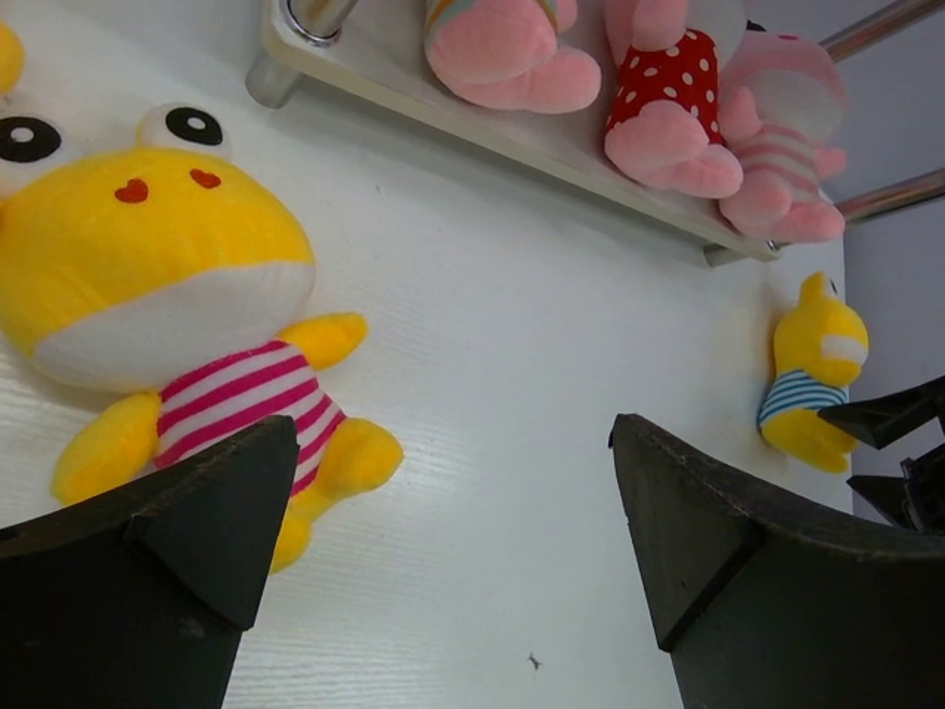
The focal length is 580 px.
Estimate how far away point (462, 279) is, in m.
0.389
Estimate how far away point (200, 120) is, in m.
0.255
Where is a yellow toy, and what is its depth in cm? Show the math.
Pixel: (821, 340)
Opposite edges: (801, 459), (834, 288)
Size in pixels = sqrt((834 - 801)**2 + (459 - 288)**2) = 174 px
Physical size ~ 18.5 cm
Distance = focal length * physical size / size in pixels = 580 * 18.5 / 174 = 61.7 cm
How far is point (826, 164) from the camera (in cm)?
48.2
